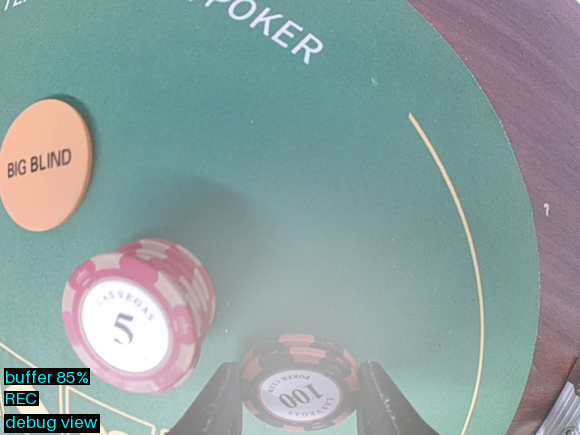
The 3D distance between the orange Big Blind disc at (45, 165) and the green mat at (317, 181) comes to 3.9 inches.
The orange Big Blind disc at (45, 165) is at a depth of 3.4 inches.
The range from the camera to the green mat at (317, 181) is 3.8 inches.
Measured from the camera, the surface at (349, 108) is 3.9 inches away.
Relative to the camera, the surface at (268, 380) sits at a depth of 3.3 inches.
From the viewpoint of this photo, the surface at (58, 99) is 3.4 inches away.
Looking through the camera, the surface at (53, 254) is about 3.5 inches away.
